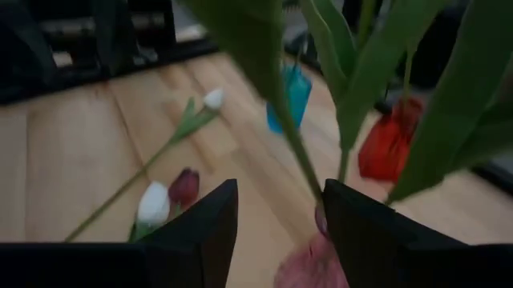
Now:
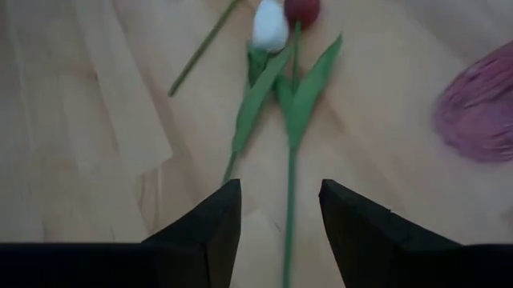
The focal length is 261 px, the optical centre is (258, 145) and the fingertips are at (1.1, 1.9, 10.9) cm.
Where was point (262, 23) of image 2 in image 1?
[147, 203]
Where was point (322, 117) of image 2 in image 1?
out of view
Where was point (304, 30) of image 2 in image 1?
[185, 208]
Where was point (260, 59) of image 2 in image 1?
[142, 230]
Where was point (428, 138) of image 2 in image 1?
out of view
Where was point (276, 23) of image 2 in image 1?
[160, 203]
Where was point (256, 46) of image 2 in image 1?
[141, 220]
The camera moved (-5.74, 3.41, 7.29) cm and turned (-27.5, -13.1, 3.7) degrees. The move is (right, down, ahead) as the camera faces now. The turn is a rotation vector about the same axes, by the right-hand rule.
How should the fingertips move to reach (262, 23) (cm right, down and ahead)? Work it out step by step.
Match in image 1: (147, 203)
Lens distortion: small
Corrected for the turn = (147, 203) rotated by (27.5, 13.1, -3.7) degrees = (212, 80)
Parallax in y = 80 - 23 = 57 px
Pixels from centre = 80 - 145 = -65 px
Depth = (focal length * move down - pixels from centre * move ahead) / parallax = (261 * 3.41 - (-65) * 7.29) / 57 = (890.01 - (-473.85)) / 57 = 1363.86 / 57 = 23.9 cm
Right of the camera = (x - centre x) * depth / focal length = (262 - 258) * 23.9 / 261 = 0.4 cm
Down from the camera = (y - centre y) * depth / focal length = (23 - 145) * 23.9 / 261 = -11.2 cm
Offset = (right, down, depth) - fingertips = (0.4, -11.2, 23.9) - (1.1, 1.9, 10.9) = (-0.7, -13.1, 13.0) cm
Would closing now pinch that exact spot? no
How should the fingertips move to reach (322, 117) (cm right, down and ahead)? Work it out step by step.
Match in image 1: out of view, so can't triangulate
Estimated depth ~ 21.9 cm
Right of the camera = (x - centre x) * depth / focal length = (322 - 258) * 21.9 / 261 = 5.4 cm
Down from the camera = (y - centre y) * depth / focal length = (117 - 145) * 21.9 / 261 = -2.3 cm
Offset = (right, down, depth) - fingertips = (5.4, -2.3, 21.9) - (1.1, 1.9, 10.9) = (4.3, -4.2, 11.0) cm
Would closing now pinch that exact spot? no
